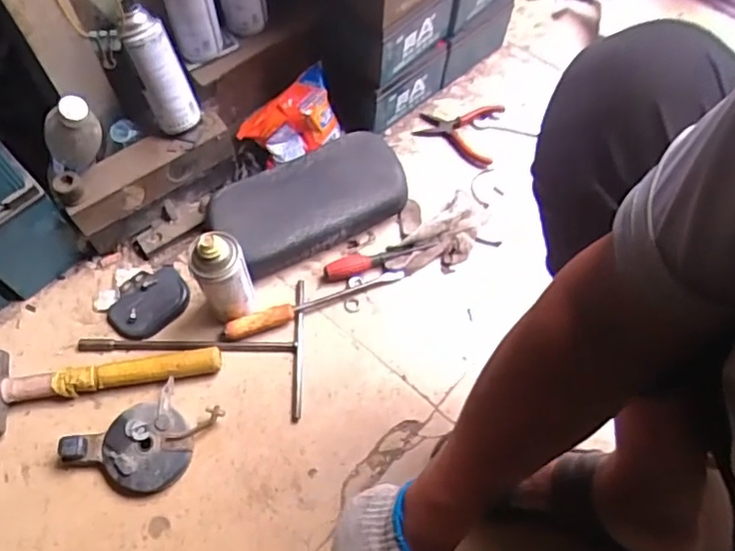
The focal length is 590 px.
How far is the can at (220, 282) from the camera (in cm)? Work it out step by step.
Opposite edges: (205, 232), (234, 319)
Actual size ~ 11.8 cm
Size in pixels = sqrt((234 - 205)**2 + (319 - 232)**2) = 92 px
Depth = focal length * actual size / size in pixels = 590 * 11.8 / 92 = 75.7 cm
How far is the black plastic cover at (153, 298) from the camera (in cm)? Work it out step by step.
Opposite edges: (112, 328), (182, 277)
Actual size ~ 12.2 cm
Size in pixels = sqrt((182 - 112)**2 + (328 - 277)**2) = 87 px
Depth = focal length * actual size / size in pixels = 590 * 12.2 / 87 = 82.7 cm
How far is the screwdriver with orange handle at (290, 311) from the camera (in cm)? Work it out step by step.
Opposite edges: (221, 335), (403, 273)
Actual size ~ 26.7 cm
Size in pixels = sqrt((403 - 221)**2 + (335 - 273)**2) = 192 px
Depth = focal length * actual size / size in pixels = 590 * 26.7 / 192 = 82.0 cm
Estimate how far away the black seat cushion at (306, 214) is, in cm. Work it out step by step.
Opposite edges: (210, 229), (392, 148)
Actual size ~ 29.3 cm
Size in pixels = sqrt((392 - 210)**2 + (229 - 148)**2) = 199 px
Depth = focal length * actual size / size in pixels = 590 * 29.3 / 199 = 86.9 cm
